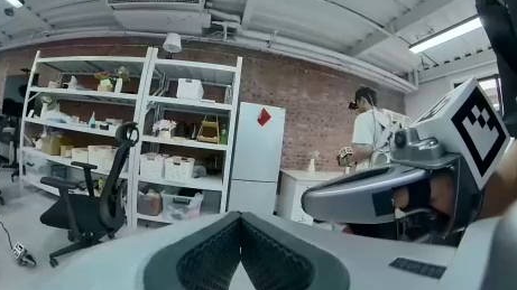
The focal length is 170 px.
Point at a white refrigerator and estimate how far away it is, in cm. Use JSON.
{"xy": [259, 123], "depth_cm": 183.8}
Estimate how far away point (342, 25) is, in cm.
207.7
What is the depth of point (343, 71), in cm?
275.8
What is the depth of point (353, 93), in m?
2.768
